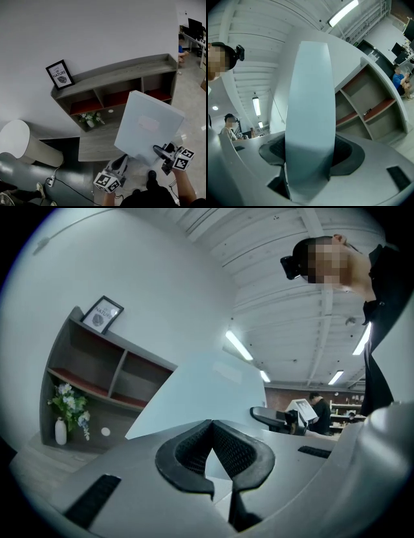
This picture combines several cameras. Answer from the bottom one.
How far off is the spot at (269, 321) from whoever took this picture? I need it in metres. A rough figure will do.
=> 1.65
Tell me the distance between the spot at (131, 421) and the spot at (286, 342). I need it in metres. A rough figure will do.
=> 2.99
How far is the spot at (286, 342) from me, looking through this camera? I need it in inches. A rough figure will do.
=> 77
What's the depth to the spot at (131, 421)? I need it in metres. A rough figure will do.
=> 0.43
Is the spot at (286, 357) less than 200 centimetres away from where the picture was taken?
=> No.
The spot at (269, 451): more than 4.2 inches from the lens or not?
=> No.
